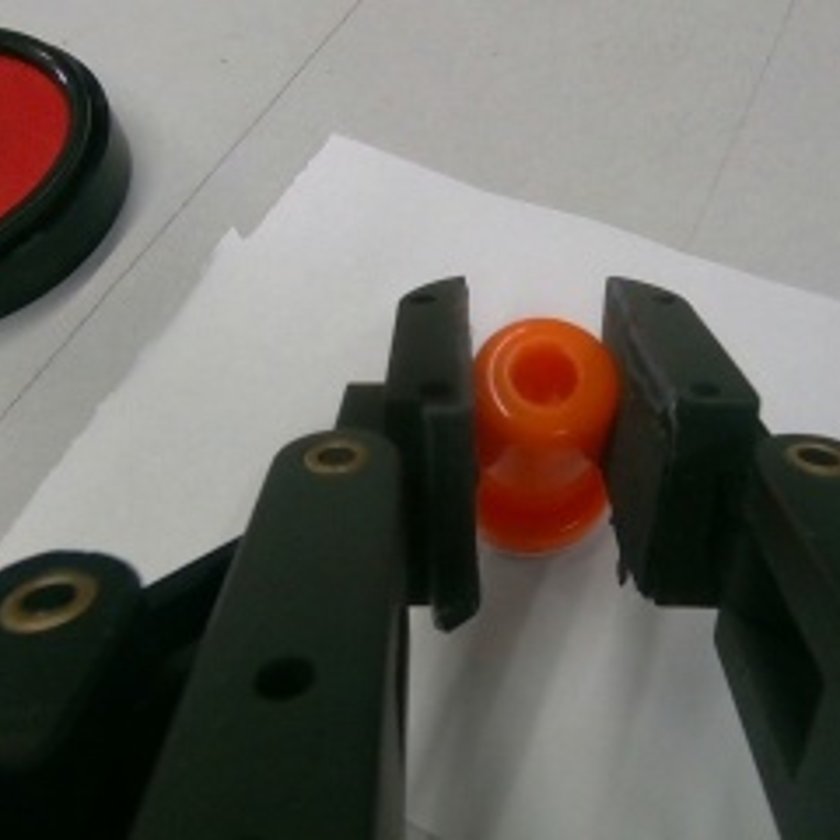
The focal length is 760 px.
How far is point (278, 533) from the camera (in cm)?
6.4
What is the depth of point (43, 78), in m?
0.14
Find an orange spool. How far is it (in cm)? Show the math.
Location: (540, 369)
Edge pixels: (544, 320), (544, 551)
Size in the image = 551 - 320 = 231 px
Actual size ≈ 3.2 cm
Depth = focal length · actual size / size in the image = 760 · 3.2 / 231 = 10.5 cm
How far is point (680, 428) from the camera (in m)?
0.08
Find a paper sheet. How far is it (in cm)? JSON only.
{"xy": [579, 743], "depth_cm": 10.0}
